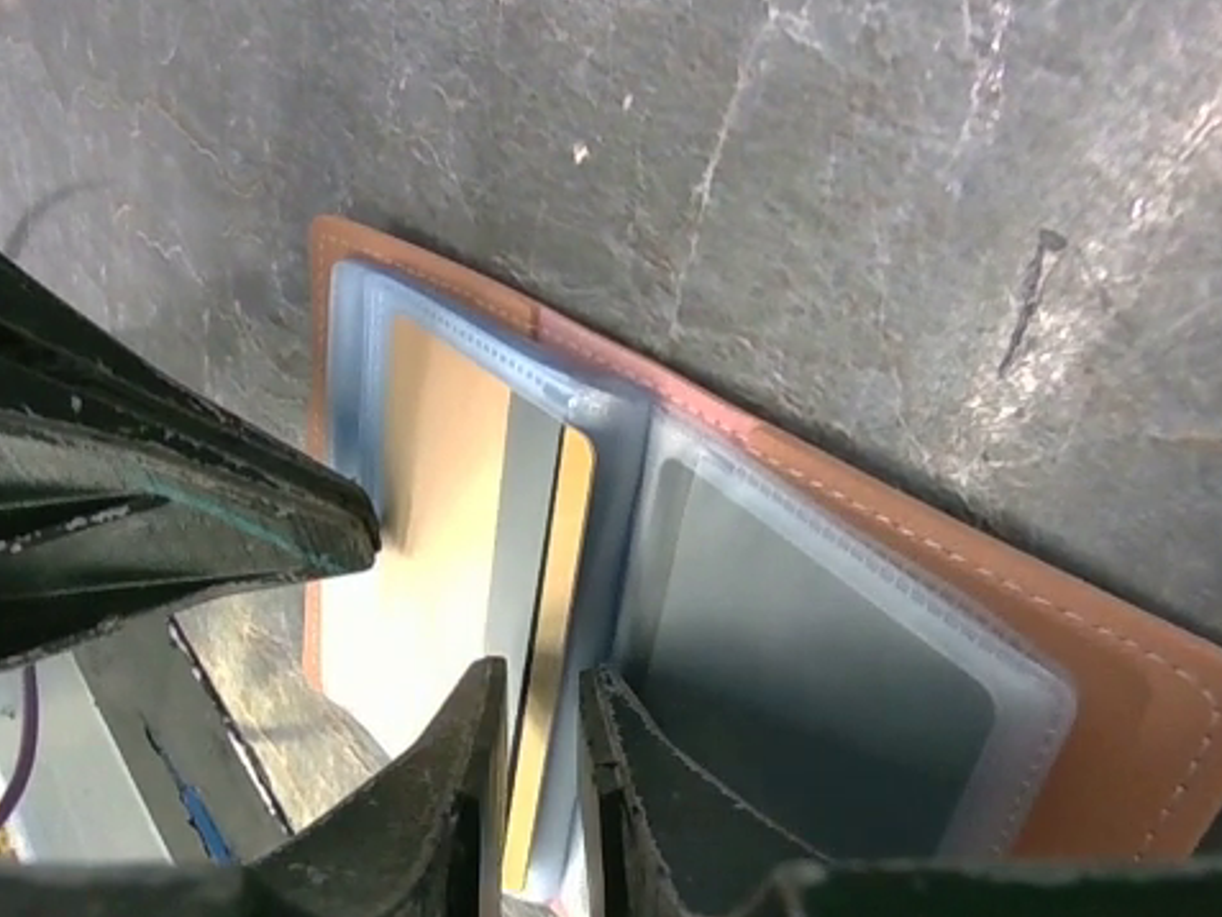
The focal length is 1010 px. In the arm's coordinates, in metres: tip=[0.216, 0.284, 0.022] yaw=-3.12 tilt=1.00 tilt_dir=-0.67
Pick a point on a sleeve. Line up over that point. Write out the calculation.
Sleeve: at (426, 536)
Where the gripper would land: (549, 679)
Error right in the image ≈ -0.034 m
Error up in the image ≈ 0.014 m
Image right, in the arm's axes = (cos(yaw), sin(yaw)) = (cos(-3.12), sin(-3.12)) = (-1.000, -0.022)
Image up, in the arm's axes = (-sin(yaw), cos(yaw)) = (0.022, -1.000)
Move = error right × image right + error up × image up = -0.034 × (-1.000, -0.022) + 0.014 × (0.022, -1.000) = (0.034, -0.013) m
Goal = tip + move = (0.216, 0.284) + (0.034, -0.013) = (0.250, 0.271) m
Length of the move = √(0.034² + (-0.013)²) = 0.036 m
Lined up already (within 0.02 m)? 0.036 ≥ 0.02, so no
